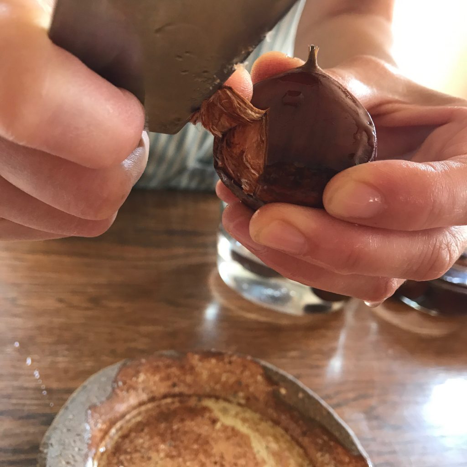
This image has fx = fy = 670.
The brown chestnut husk near (288, 135) is roughly 3.8 centimetres across.
From the lens, the brown chestnut husk near (288, 135) is about 15.5 centimetres away.
